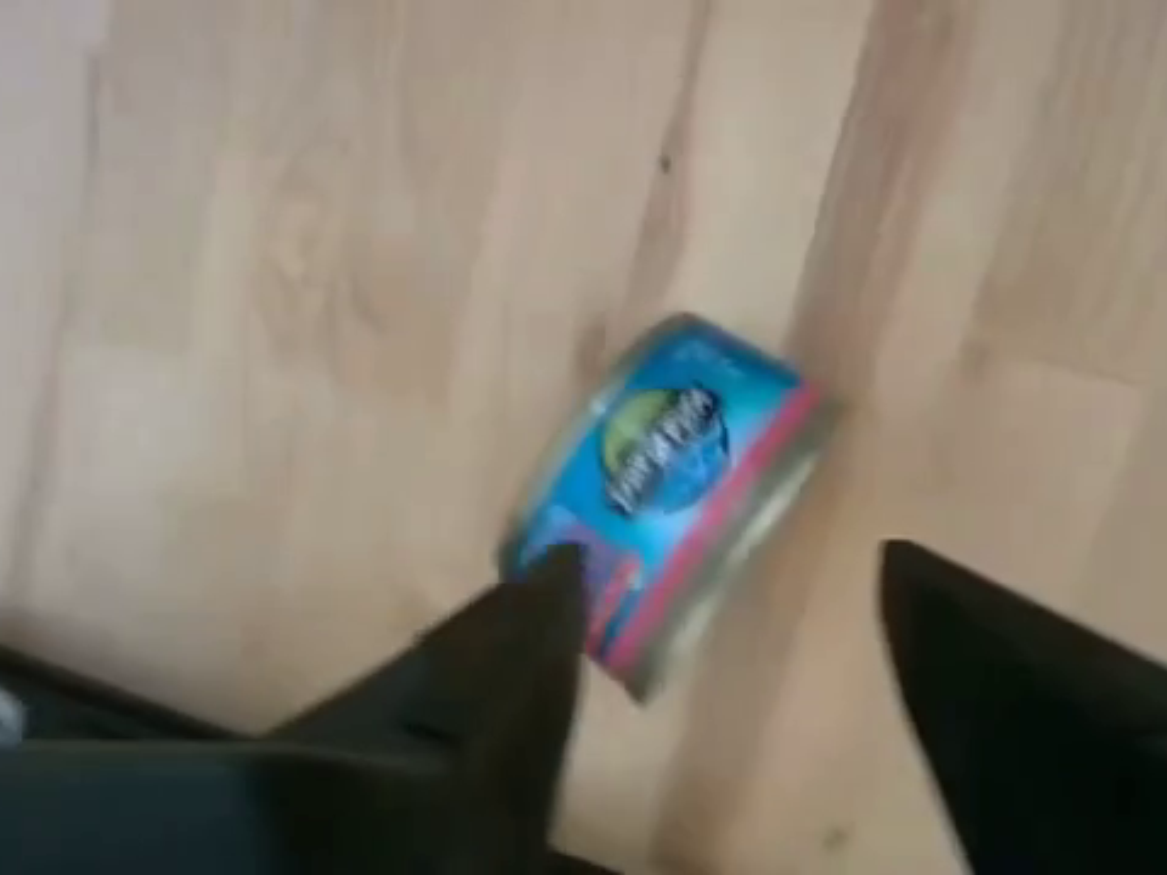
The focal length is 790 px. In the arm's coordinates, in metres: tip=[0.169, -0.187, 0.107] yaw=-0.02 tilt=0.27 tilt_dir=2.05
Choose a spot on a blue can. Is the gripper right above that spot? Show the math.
Blue can: at (664, 494)
Where the gripper would land: (735, 514)
Gap right in the picture ≈ -0.014 m
Gap up in the picture ≈ 0.004 m
Picture right, in the arm's axes = (cos(yaw), sin(yaw)) = (cos(-0.02), sin(-0.02)) = (1.000, -0.020)
Picture up, in the arm's axes = (-sin(yaw), cos(yaw)) = (0.020, 1.000)
Move = gap right × picture right + gap up × picture up = -0.014 × (1.000, -0.020) + 0.004 × (0.020, 1.000) = (-0.014, 0.004) m
Target = tip + move = (0.169, -0.187) + (-0.014, 0.004) = (0.155, -0.183) m
Distance to move = √((-0.014)² + 0.004²) = 0.015 m
Lined up (within 0.02 m)? 0.015 < 0.02, so yes
